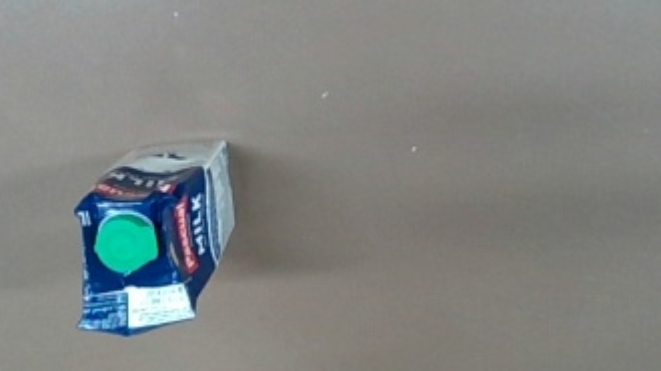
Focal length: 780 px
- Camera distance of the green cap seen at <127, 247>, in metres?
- About 0.427 m
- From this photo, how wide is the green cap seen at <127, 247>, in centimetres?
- About 3.5 cm
